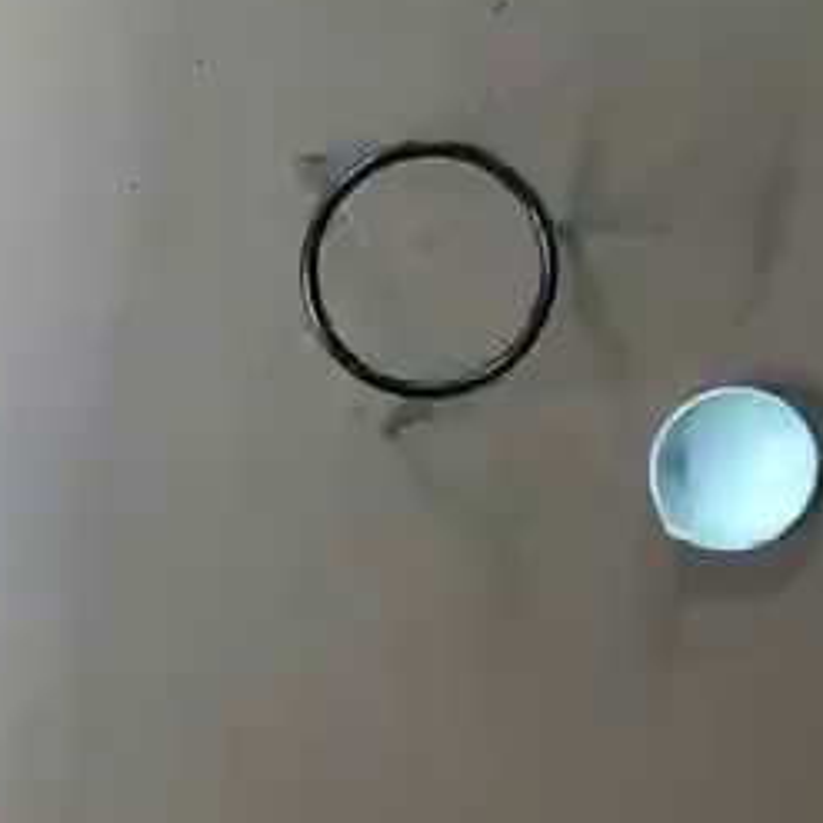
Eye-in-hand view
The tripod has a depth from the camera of 20.9 inches.
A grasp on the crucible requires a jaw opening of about 2.7 inches.
